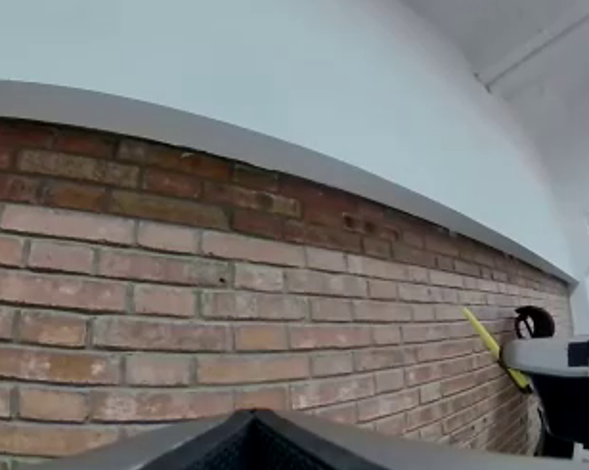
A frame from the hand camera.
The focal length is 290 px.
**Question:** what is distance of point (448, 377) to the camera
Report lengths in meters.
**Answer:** 0.800 meters from the camera.

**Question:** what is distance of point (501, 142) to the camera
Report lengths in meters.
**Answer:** 1.571 meters from the camera.

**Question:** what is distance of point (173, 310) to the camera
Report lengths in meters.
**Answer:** 0.446 meters from the camera.

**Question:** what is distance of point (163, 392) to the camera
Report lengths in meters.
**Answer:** 0.389 meters from the camera.

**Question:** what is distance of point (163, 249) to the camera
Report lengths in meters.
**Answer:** 0.471 meters from the camera.

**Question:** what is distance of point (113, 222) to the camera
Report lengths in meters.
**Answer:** 0.437 meters from the camera.

